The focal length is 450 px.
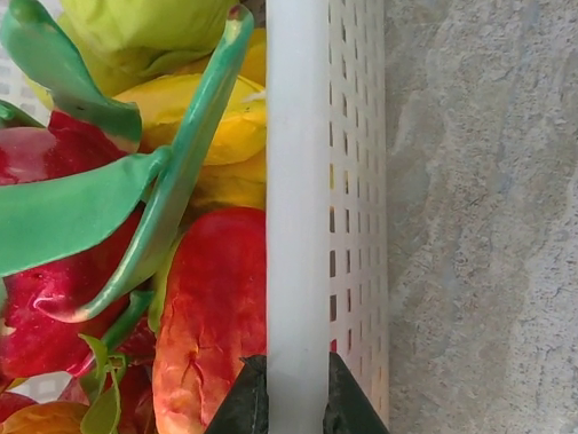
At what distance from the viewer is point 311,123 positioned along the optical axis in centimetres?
8.4

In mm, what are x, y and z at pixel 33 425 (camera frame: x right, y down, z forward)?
(-98, 80, 170)

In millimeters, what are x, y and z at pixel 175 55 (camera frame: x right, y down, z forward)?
(-43, -61, 168)

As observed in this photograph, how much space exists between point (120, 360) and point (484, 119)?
15.5 centimetres

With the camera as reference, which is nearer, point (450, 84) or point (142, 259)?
point (142, 259)

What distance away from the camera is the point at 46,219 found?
3.93 inches

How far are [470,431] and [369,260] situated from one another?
0.07 m

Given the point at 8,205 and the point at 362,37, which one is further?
the point at 362,37

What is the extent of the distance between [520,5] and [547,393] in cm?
13.1

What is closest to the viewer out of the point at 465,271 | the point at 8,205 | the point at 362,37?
the point at 8,205

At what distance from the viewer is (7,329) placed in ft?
0.42

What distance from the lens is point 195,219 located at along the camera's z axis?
0.15 m

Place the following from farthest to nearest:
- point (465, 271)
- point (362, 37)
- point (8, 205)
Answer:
1. point (465, 271)
2. point (362, 37)
3. point (8, 205)

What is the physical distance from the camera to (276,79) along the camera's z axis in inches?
3.34

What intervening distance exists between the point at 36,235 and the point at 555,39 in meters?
0.17

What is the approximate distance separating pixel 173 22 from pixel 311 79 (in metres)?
0.09

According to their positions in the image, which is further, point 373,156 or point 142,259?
point 373,156

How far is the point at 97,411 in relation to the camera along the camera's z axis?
14.5cm

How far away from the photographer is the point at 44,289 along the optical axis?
0.13m

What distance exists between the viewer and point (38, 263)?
0.10 metres

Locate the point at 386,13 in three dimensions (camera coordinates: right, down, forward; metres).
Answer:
(0.041, -0.086, 0.187)

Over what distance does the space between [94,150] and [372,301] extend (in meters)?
0.11

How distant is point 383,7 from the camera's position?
0.18m
